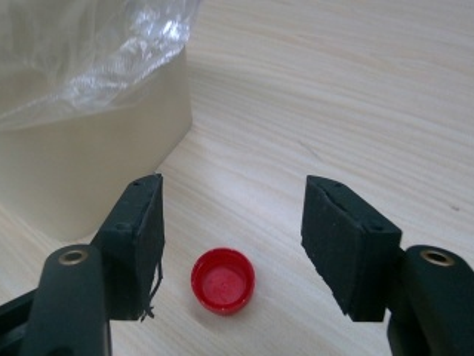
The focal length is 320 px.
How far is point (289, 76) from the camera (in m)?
0.279
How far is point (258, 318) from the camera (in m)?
0.162
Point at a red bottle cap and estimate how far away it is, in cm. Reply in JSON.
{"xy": [222, 282], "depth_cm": 17.1}
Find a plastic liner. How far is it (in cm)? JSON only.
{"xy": [39, 51], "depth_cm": 11.8}
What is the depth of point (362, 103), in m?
0.251
